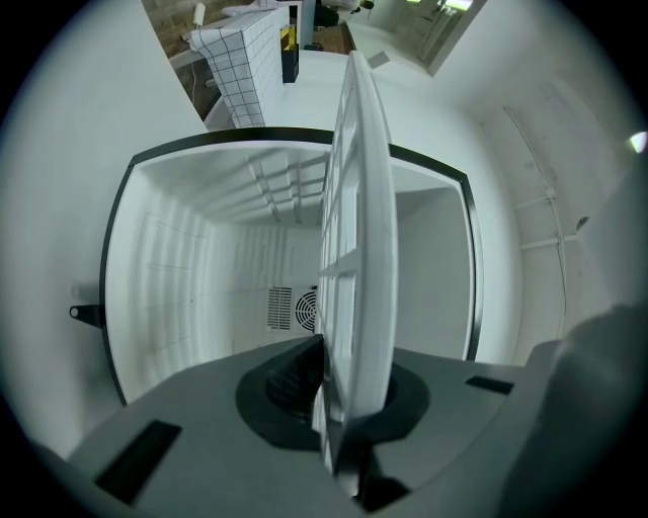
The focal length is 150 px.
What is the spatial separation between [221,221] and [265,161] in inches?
8.57

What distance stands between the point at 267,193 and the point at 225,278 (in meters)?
0.21

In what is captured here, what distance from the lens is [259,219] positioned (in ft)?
0.92

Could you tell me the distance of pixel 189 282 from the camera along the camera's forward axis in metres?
0.24

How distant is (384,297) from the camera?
0.04 meters

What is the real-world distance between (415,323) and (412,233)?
0.14 metres

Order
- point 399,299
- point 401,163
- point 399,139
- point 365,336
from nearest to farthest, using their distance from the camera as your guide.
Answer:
1. point 365,336
2. point 401,163
3. point 399,299
4. point 399,139

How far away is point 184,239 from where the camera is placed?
0.719 feet

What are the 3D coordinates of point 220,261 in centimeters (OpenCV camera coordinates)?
(-22.7, 0.2, 29.7)

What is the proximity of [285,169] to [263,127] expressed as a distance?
0.05m

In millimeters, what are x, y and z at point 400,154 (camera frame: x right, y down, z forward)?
(80, -112, 132)

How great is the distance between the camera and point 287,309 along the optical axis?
302 millimetres

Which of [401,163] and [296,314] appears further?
[296,314]

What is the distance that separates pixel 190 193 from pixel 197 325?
262 millimetres

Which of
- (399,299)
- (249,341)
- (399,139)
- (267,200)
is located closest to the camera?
(267,200)

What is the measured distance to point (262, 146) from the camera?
117 millimetres

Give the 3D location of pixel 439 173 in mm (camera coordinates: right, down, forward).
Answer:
(134, -101, 138)

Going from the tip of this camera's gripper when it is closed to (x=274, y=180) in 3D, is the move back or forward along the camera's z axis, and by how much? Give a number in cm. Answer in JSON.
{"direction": "forward", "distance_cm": 5.8}

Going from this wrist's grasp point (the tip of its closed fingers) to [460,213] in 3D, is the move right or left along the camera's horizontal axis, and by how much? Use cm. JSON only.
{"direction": "right", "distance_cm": 15.5}

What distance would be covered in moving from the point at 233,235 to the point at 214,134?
22.4 centimetres

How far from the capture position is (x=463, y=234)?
141 millimetres

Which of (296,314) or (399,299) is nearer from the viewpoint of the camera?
(399,299)

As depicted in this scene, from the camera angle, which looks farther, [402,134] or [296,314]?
[402,134]

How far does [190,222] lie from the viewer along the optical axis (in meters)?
0.23

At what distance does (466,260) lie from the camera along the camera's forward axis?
0.14m

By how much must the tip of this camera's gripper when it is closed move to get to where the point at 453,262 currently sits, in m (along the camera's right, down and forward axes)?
(0.147, -0.051, 0.043)

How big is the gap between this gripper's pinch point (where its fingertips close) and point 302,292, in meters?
0.20
